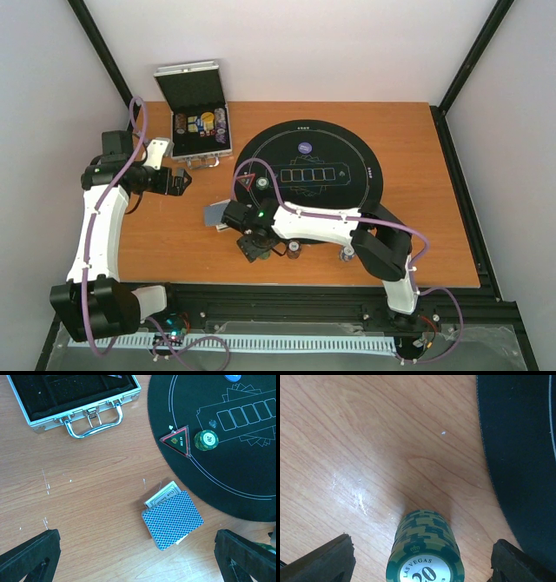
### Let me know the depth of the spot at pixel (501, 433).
123 mm

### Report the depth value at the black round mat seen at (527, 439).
123 mm

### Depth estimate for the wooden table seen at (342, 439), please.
127 mm

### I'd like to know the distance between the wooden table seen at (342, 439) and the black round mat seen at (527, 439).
125 mm

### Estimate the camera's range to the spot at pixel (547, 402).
118 mm

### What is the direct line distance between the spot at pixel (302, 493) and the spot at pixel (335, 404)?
67 mm

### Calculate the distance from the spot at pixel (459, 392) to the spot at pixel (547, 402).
57 mm

